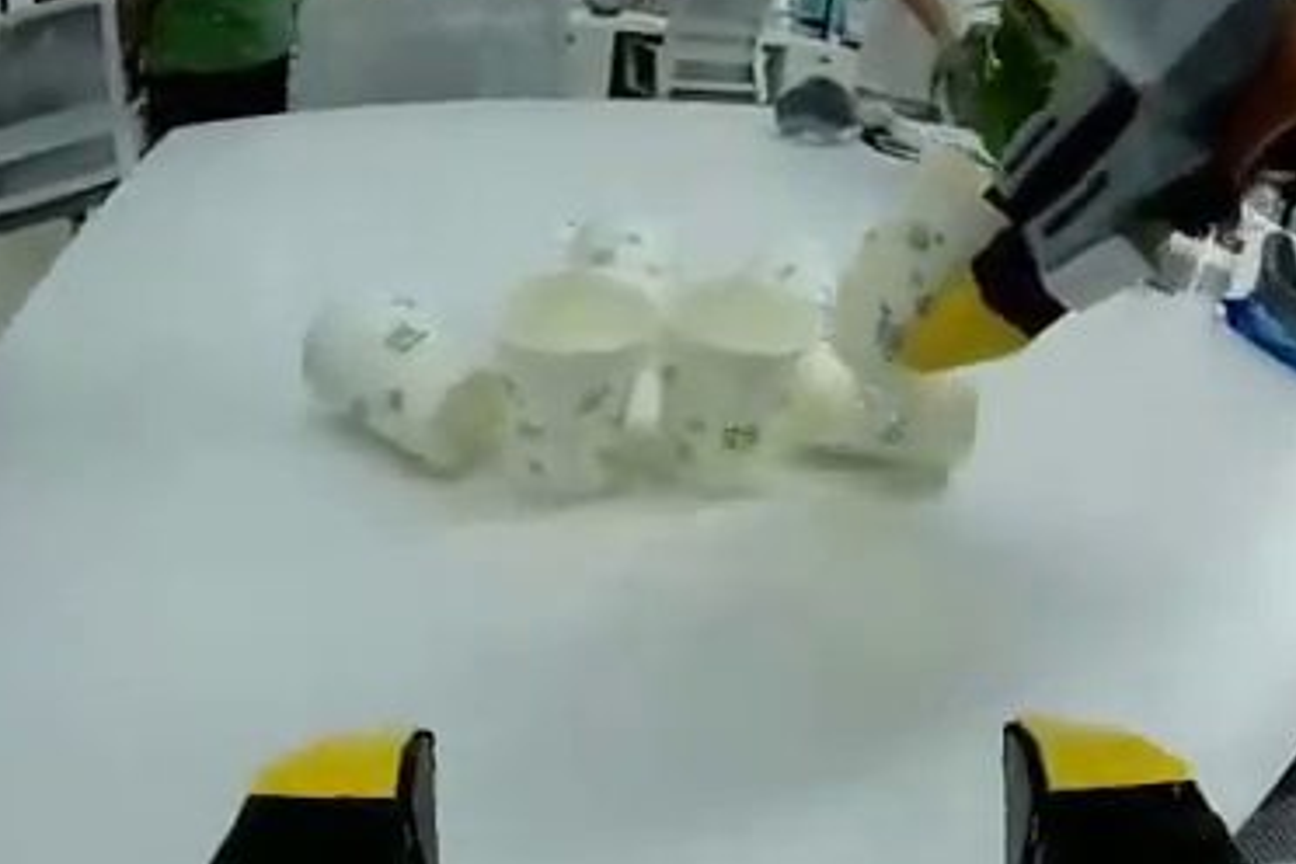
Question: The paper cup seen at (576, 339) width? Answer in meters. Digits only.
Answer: 0.057

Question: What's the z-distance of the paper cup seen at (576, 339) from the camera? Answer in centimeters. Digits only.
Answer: 30.6

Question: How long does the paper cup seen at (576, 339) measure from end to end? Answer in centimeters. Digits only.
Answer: 10.3

